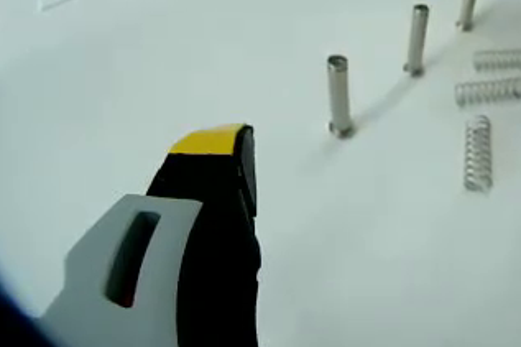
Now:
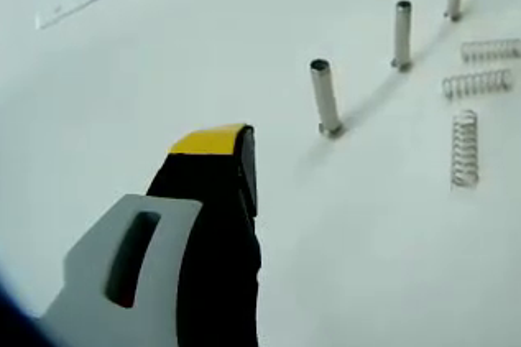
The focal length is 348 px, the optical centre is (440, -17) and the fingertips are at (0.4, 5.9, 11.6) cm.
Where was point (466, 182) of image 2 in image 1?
[479, 186]
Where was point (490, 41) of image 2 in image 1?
[503, 51]
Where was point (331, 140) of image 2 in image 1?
[341, 140]
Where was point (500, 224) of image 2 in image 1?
[511, 228]
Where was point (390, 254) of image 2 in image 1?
[399, 256]
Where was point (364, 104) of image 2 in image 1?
[375, 106]
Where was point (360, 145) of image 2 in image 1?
[371, 145]
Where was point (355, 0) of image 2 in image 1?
[367, 5]
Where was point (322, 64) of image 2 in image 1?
[340, 60]
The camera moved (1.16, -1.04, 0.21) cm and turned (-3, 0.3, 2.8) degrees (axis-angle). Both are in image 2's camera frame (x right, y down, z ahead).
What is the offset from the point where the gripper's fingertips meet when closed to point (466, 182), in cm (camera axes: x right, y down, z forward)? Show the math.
Match in image 1: (479, 186)
Lens distortion: large, but it mostly cancels out here
Corrected for the turn = (479, 186) rotated by (3, -0.3, -2.8) degrees = (485, 160)
Disparity in y = 160 - 182 = -22 px
Pixels from centre = 160 - (-17) = 177 px
Depth = (focal length * move down - pixels from centre * move ahead) / disparity = (348 * (-1.04) - 177 * 0.21) / (-22) = (-361.92 - 37.17) / (-22) = -399.09 / (-22) = 18.1 cm
Right of the camera ~ 1.6 cm
Down from the camera ~ 11.7 cm
Offset = (right, down, depth) - fingertips = (1.6, 11.7, 18.1) - (0.4, 5.9, 11.6) = (1.2, 5.8, 6.5) cm
Is that point where the fingertips would close? no
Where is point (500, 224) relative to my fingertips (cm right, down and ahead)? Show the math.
Match in image 1: (511, 228)
Lens distortion: large, but it mostly cancels out here
Corrected for the turn = (511, 228) rotated by (3, -0.3, -2.8) degrees = (518, 198)
Disparity in y = 198 - 224 = -26 px
Pixels from centre = 198 - (-17) = 215 px
Depth = (focal length * move down - pixels from centre * move ahead) / disparity = (348 * (-1.04) - 215 * 0.21) / (-26) = (-361.92 - 45.15) / (-26) = -407.07 / (-26) = 15.7 cm
Right of the camera ~ 3.3 cm
Down from the camera ~ 13.4 cm
Offset = (right, down, depth) - fingertips = (3.3, 13.4, 15.7) - (0.4, 5.9, 11.6) = (2.9, 7.5, 4.1) cm
Is that point where the fingertips would close? no
